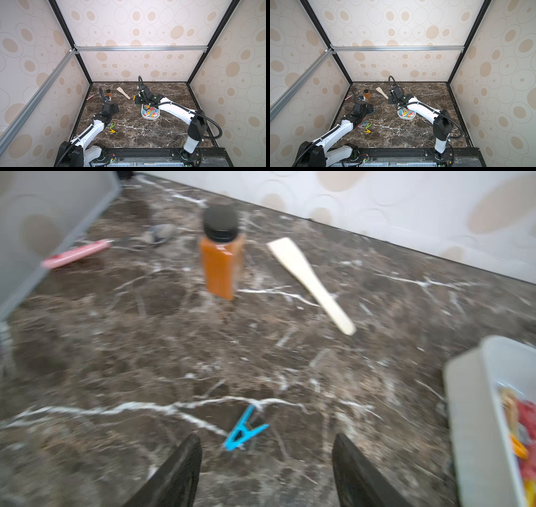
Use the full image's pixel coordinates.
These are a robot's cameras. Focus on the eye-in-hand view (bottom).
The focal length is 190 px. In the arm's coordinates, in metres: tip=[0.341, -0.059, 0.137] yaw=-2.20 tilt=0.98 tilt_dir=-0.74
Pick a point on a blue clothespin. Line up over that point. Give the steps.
Blue clothespin: at (243, 432)
Going straight down, the gripper lands at: (246, 446)
Error right in the image ≈ -0.004 m
Error up in the image ≈ 0.013 m
Image right, in the arm's axes = (cos(yaw), sin(yaw)) = (cos(-2.20), sin(-2.20)) = (-0.589, -0.808)
Image up, in the arm's axes = (-sin(yaw), cos(yaw)) = (0.808, -0.589)
Move = error right * image right + error up * image up = -0.004 * (-0.589, -0.808) + 0.013 * (0.808, -0.589) = (0.013, -0.004) m
Goal = tip + move = (0.341, -0.059) + (0.013, -0.004) = (0.354, -0.063) m
Distance to move = sqrt(0.013^2 + (-0.004)^2) = 0.014 m
Lined up already (within 0.02 m)? 0.014 < 0.02, so yes
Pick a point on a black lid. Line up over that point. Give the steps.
Black lid: at (221, 222)
Going straight down, the gripper lands at: (246, 446)
Error right in the image ≈ -0.045 m
Error up in the image ≈ 0.192 m
Image right, in the arm's axes = (cos(yaw), sin(yaw)) = (cos(-2.20), sin(-2.20)) = (-0.589, -0.808)
Image up, in the arm's axes = (-sin(yaw), cos(yaw)) = (0.808, -0.589)
Move = error right * image right + error up * image up = -0.045 * (-0.589, -0.808) + 0.192 * (0.808, -0.589) = (0.182, -0.077) m
Goal = tip + move = (0.341, -0.059) + (0.182, -0.077) = (0.523, -0.136) m
Distance to move = sqrt(0.182^2 + (-0.077)^2) = 0.198 m
Lined up already (within 0.02 m)? 0.198 >= 0.02, so no
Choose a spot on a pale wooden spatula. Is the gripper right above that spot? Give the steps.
Pale wooden spatula: at (310, 282)
Going straight down, the gripper lands at: (246, 446)
Error right in the image ≈ 0.098 m
Error up in the image ≈ 0.234 m
Image right, in the arm's axes = (cos(yaw), sin(yaw)) = (cos(-2.20), sin(-2.20)) = (-0.589, -0.808)
Image up, in the arm's axes = (-sin(yaw), cos(yaw)) = (0.808, -0.589)
Move = error right * image right + error up * image up = 0.098 * (-0.589, -0.808) + 0.234 * (0.808, -0.589) = (0.131, -0.217) m
Goal = tip + move = (0.341, -0.059) + (0.131, -0.217) = (0.472, -0.276) m
Distance to move = sqrt(0.131^2 + (-0.217)^2) = 0.253 m
Lined up (within 0.02 m)? 0.253 >= 0.02, so no
